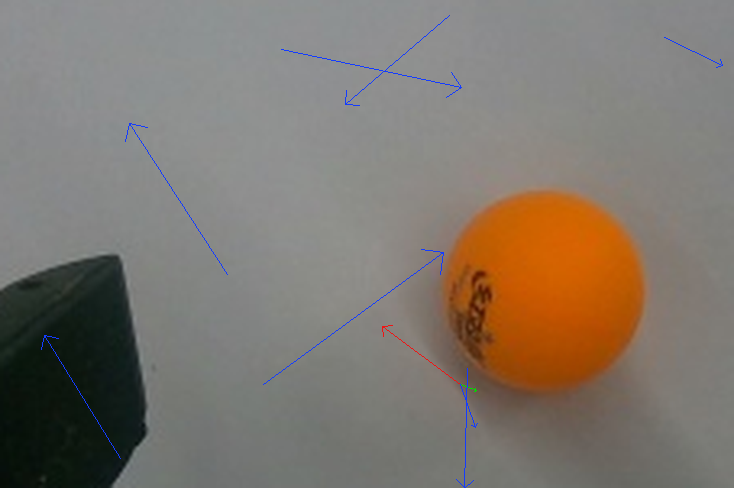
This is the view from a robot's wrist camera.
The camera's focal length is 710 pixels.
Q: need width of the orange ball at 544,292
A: Roughly 1.5 inches.
